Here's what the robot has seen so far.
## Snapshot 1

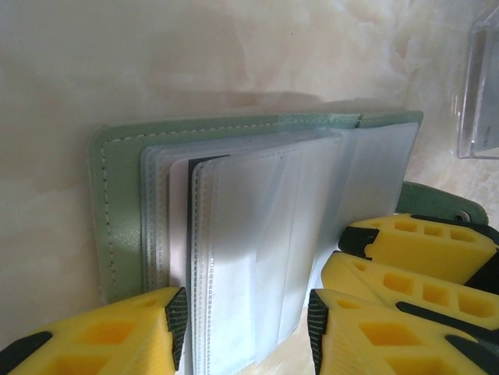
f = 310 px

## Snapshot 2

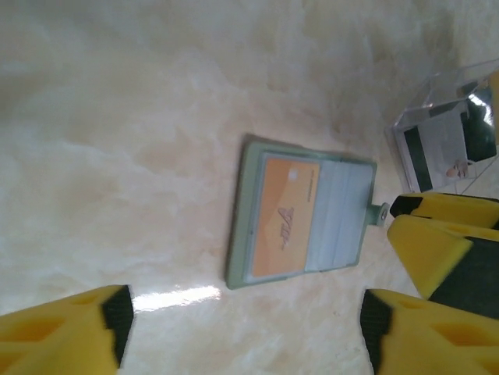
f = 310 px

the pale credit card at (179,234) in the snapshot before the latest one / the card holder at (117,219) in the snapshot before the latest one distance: 0.017 m
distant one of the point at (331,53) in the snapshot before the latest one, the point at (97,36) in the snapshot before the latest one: the point at (331,53) in the snapshot before the latest one
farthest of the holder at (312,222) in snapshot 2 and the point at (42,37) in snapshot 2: the holder at (312,222) in snapshot 2
